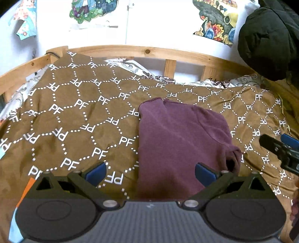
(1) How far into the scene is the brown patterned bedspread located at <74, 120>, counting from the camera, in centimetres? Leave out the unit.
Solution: 29
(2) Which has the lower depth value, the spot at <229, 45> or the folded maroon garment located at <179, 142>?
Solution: folded maroon garment located at <179, 142>
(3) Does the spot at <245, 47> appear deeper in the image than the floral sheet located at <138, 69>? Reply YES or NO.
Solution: NO
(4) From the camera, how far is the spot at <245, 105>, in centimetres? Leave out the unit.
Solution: 41
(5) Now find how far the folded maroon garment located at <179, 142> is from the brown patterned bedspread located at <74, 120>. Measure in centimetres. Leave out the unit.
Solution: 24
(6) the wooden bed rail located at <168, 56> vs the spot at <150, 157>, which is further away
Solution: wooden bed rail located at <168, 56>
